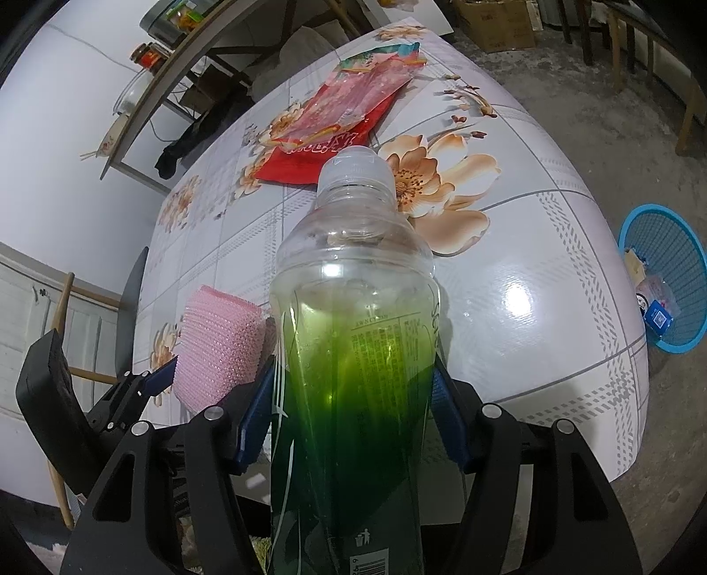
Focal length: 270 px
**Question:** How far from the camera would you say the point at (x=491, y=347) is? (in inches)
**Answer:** ~4.5 inches

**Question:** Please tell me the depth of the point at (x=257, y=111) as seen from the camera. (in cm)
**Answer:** ~39.8 centimetres

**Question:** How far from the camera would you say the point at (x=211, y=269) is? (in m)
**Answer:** ~0.276 metres

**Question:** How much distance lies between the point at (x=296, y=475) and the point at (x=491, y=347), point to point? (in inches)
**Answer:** ~4.0 inches

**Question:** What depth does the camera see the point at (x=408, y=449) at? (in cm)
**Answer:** ~8.6 centimetres

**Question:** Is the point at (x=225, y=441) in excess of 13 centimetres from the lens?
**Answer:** no

